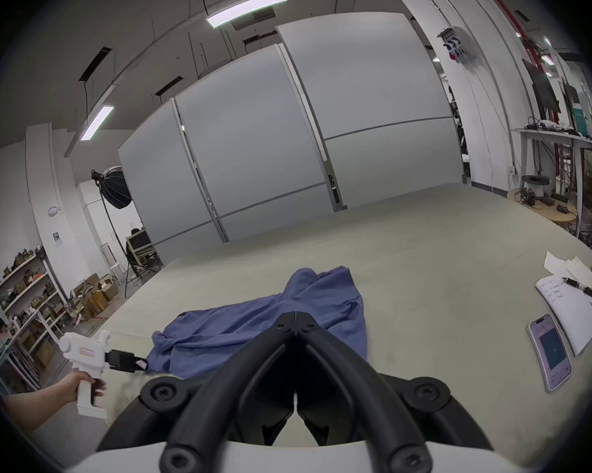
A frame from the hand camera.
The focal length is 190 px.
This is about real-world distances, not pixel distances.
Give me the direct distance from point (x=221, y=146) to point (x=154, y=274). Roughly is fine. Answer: 302 centimetres
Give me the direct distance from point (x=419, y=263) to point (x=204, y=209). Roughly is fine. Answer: 160 centimetres
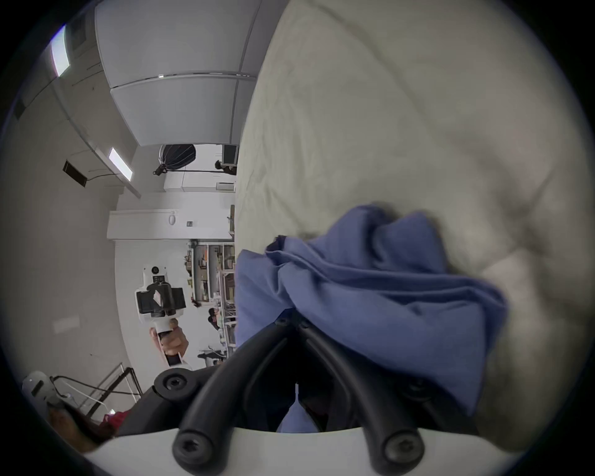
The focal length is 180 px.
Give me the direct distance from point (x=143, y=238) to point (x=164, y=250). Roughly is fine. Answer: 87 centimetres
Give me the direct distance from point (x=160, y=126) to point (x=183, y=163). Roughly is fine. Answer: 188 centimetres
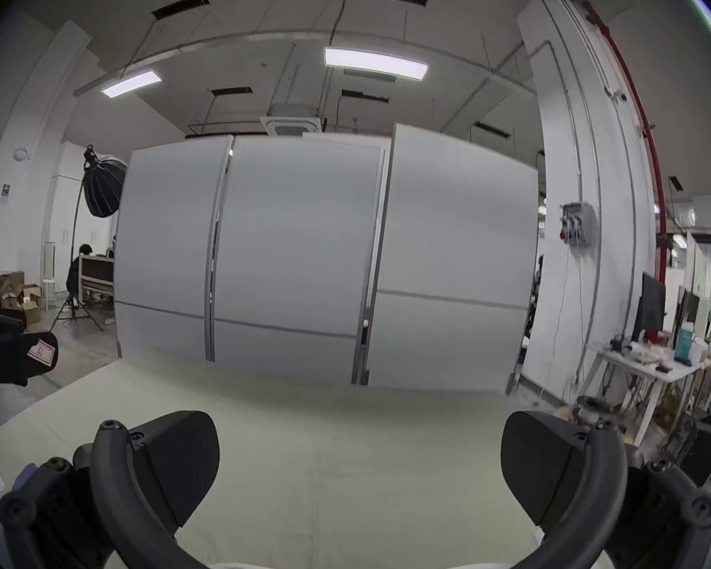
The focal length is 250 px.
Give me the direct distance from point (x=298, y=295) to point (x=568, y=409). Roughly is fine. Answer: 191 centimetres
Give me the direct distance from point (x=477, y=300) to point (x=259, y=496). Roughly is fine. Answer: 158 centimetres
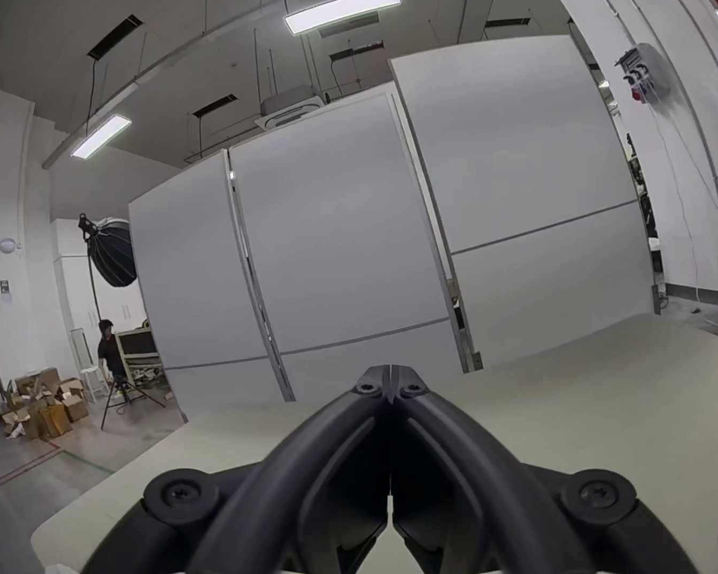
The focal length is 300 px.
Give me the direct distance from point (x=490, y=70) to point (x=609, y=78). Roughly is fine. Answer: 132 centimetres
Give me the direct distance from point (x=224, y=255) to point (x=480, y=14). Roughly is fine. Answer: 623 centimetres
